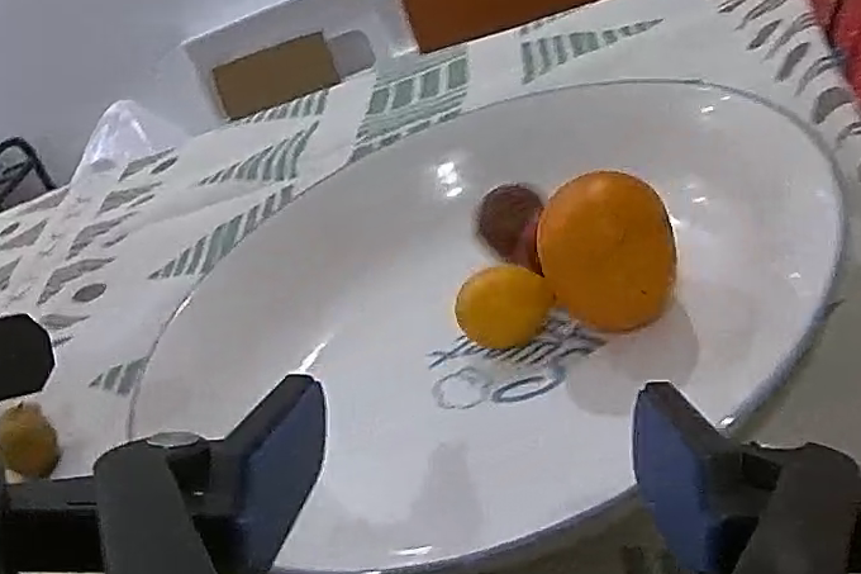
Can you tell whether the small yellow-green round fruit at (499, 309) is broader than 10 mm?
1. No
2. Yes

2

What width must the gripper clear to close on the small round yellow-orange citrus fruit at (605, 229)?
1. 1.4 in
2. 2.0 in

1

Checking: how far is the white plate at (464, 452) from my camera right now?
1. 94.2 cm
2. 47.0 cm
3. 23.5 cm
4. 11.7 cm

3

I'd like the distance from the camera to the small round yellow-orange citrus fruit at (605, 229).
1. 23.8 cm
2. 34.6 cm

1

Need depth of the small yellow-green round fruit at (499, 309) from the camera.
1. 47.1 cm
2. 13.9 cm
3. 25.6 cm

3

